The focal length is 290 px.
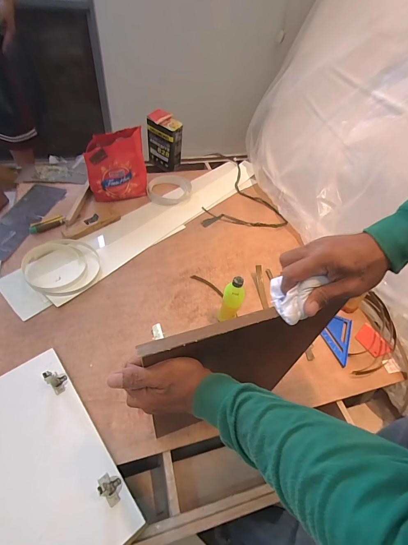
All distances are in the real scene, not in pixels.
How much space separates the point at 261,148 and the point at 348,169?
1.683ft

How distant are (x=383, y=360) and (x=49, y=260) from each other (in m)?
1.18

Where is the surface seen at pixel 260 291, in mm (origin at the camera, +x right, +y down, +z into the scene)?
(205, 70, 1054)

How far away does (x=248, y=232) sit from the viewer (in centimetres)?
128.9

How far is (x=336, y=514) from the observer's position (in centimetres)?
21.3

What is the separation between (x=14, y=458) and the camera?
63.2 cm

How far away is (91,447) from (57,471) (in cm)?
7.8

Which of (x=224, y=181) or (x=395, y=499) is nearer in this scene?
(x=395, y=499)

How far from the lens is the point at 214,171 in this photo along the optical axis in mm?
1564

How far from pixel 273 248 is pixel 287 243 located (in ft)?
0.29

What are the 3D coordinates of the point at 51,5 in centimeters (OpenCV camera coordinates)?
(-77.9, -136.8, 147.6)

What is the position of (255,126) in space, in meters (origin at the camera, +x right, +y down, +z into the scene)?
(0.258, -0.736, 1.453)

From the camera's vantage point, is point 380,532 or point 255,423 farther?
point 255,423

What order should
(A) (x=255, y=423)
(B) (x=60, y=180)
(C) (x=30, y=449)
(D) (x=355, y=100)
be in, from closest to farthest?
(A) (x=255, y=423)
(C) (x=30, y=449)
(D) (x=355, y=100)
(B) (x=60, y=180)

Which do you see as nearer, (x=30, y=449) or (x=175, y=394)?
(x=175, y=394)

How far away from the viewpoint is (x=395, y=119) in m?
0.91

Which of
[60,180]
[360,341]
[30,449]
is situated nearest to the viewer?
[30,449]

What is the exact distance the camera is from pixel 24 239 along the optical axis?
1096 millimetres

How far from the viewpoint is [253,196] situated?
1.47m

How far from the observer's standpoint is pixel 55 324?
90.9 centimetres

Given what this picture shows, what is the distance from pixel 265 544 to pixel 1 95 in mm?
1820

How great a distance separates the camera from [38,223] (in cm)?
115.4

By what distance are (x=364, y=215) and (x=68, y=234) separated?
110.2 centimetres
